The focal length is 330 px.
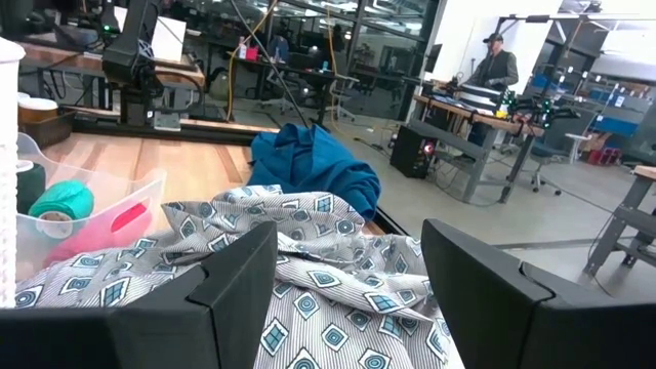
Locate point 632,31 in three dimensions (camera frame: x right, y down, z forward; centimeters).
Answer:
(398.1, -195.8, 430.6)

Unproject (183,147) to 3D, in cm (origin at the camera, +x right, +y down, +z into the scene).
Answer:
(-28.6, -7.2, 67.8)

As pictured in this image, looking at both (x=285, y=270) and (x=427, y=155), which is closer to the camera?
(x=285, y=270)

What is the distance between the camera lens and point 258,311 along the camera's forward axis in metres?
0.09

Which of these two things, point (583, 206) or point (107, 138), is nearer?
point (107, 138)

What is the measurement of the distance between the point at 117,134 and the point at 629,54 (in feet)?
19.70

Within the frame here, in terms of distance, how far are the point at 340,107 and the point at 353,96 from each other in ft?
0.79

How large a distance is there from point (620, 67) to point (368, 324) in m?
6.01

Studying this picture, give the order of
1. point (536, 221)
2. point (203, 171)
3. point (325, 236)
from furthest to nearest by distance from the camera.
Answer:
point (536, 221) → point (203, 171) → point (325, 236)

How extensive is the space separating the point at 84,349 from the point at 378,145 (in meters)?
4.40

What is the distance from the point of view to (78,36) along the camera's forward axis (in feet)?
5.39

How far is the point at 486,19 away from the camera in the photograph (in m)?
3.64

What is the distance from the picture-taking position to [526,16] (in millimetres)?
3488

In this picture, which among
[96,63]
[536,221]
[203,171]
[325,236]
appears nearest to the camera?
[325,236]

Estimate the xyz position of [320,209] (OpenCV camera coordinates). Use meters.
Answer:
(-0.004, 0.023, 0.286)

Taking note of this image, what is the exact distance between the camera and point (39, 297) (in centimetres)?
21.0

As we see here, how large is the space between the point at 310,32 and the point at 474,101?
2.33 m

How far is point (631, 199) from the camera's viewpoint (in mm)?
2215

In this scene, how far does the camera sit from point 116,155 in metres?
0.57

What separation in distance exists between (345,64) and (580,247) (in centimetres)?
353.3

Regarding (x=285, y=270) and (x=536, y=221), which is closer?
(x=285, y=270)

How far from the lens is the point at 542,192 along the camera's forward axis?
3979mm

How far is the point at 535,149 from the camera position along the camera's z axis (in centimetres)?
357.4
